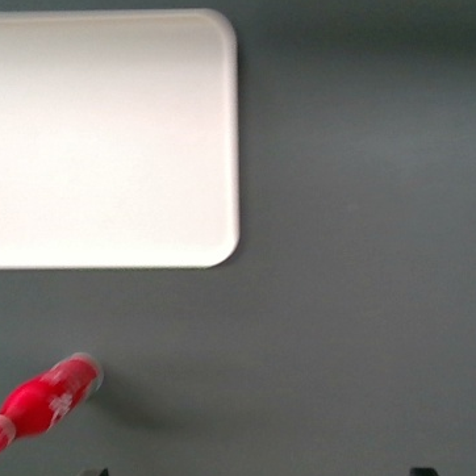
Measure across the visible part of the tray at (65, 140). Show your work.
Actual size: about 27.7 cm
Opposite edges: (58, 14), (61, 269)
Apparent size = sqrt((61 - 58)^2 + (269 - 14)^2) = 255 px
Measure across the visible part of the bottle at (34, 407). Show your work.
Actual size: about 5.3 cm
Opposite edges: (17, 387), (50, 427)
Apparent size = sqrt((50 - 17)^2 + (427 - 387)^2) = 52 px
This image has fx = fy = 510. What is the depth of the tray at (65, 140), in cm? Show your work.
Depth = focal length * actual size / apparent size = 510 * 27.7 / 255 = 55.4 cm
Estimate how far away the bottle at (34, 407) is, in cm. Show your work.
Depth = focal length * actual size / apparent size = 510 * 5.3 / 52 = 52.0 cm
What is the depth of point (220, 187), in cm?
56.7
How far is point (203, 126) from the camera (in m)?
0.558
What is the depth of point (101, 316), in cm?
59.6
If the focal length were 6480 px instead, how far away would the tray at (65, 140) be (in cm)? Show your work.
Depth = focal length * actual size / apparent size = 6480 * 27.7 / 255 = 703.9 cm
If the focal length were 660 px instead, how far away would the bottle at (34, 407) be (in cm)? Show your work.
Depth = focal length * actual size / apparent size = 660 * 5.3 / 52 = 67.3 cm
